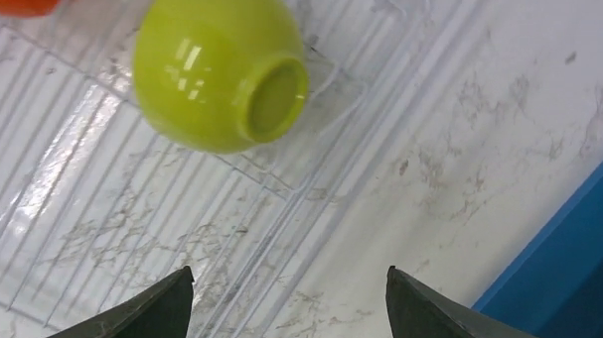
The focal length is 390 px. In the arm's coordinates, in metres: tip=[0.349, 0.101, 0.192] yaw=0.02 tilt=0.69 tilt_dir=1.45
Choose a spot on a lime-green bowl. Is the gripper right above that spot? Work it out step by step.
Lime-green bowl: pixel (221, 77)
Where the gripper would land: (263, 211)
Offset right in the picture: about -0.026 m
Offset up in the picture: about 0.087 m
Picture right, in the arm's axes = (cos(yaw), sin(yaw)) = (cos(0.02), sin(0.02)) = (1.000, 0.020)
Picture up, in the arm's axes = (-sin(yaw), cos(yaw)) = (-0.020, 1.000)
Move = offset right * picture right + offset up * picture up = -0.026 * (1.000, 0.020) + 0.087 * (-0.020, 1.000) = (-0.028, 0.086) m
Goal = tip + move = (0.349, 0.101) + (-0.028, 0.086) = (0.321, 0.187) m
Length of the move = sqrt((-0.028)^2 + 0.086^2) = 0.090 m
Lined up (within 0.02 m)? 0.090 >= 0.02, so no
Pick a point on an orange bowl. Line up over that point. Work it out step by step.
Orange bowl: pixel (27, 7)
Where the gripper would land: (263, 211)
Offset right in the picture: about -0.138 m
Offset up in the picture: about 0.133 m
Picture right, in the arm's axes = (cos(yaw), sin(yaw)) = (cos(0.02), sin(0.02)) = (1.000, 0.020)
Picture up, in the arm's axes = (-sin(yaw), cos(yaw)) = (-0.020, 1.000)
Move = offset right * picture right + offset up * picture up = -0.138 * (1.000, 0.020) + 0.133 * (-0.020, 1.000) = (-0.141, 0.130) m
Goal = tip + move = (0.349, 0.101) + (-0.141, 0.130) = (0.208, 0.231) m
Length of the move = sqrt((-0.141)^2 + 0.130^2) = 0.192 m
Lined up to begin with (within 0.02 m)? 0.192 >= 0.02, so no
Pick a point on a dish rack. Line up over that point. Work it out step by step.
Dish rack: pixel (94, 206)
Where the gripper would land: (263, 211)
Offset right in the picture: about -0.138 m
Offset up in the picture: about 0.008 m
Picture right, in the arm's axes = (cos(yaw), sin(yaw)) = (cos(0.02), sin(0.02)) = (1.000, 0.020)
Picture up, in the arm's axes = (-sin(yaw), cos(yaw)) = (-0.020, 1.000)
Move = offset right * picture right + offset up * picture up = -0.138 * (1.000, 0.020) + 0.008 * (-0.020, 1.000) = (-0.138, 0.005) m
Goal = tip + move = (0.349, 0.101) + (-0.138, 0.005) = (0.211, 0.106) m
Length of the move = sqrt((-0.138)^2 + 0.005^2) = 0.138 m
Lined up to begin with (within 0.02 m)? 0.138 >= 0.02, so no
